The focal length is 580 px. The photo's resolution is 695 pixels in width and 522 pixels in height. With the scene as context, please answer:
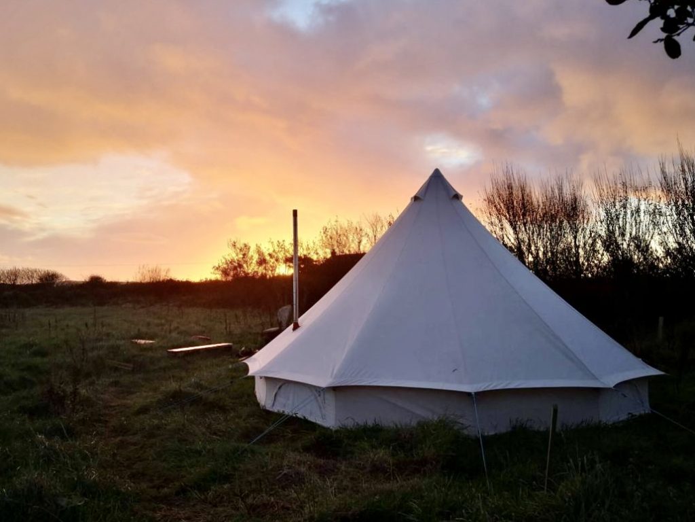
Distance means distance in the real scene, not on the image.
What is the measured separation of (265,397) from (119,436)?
1.48m

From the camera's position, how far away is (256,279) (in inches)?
906

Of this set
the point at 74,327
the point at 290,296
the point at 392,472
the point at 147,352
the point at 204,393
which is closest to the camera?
the point at 392,472

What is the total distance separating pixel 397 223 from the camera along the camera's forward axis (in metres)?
6.72

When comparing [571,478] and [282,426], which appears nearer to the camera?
[571,478]

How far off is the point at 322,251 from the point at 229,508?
14.9 meters

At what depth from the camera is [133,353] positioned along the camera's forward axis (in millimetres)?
10102

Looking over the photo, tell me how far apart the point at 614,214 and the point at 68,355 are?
11770 millimetres

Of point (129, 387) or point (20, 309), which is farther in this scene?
point (20, 309)

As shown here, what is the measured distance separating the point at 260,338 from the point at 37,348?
432 centimetres

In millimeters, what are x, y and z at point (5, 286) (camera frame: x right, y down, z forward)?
(-14622, 1089, 24953)

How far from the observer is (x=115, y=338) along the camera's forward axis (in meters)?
11.9

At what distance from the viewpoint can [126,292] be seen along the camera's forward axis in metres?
26.8

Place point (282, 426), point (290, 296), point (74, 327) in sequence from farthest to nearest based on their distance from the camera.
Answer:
point (290, 296) > point (74, 327) > point (282, 426)

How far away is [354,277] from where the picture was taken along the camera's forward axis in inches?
260

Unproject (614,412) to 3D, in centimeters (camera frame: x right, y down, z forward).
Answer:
(250, 141, 545)

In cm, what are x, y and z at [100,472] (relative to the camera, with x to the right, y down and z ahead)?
(-178, 151, 419)

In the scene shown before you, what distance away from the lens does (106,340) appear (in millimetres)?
11469

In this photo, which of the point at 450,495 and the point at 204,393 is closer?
the point at 450,495

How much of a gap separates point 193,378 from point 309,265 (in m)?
9.84

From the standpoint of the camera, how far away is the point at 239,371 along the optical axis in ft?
28.4

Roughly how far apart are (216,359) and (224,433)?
16.3ft

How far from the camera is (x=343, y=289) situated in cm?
657
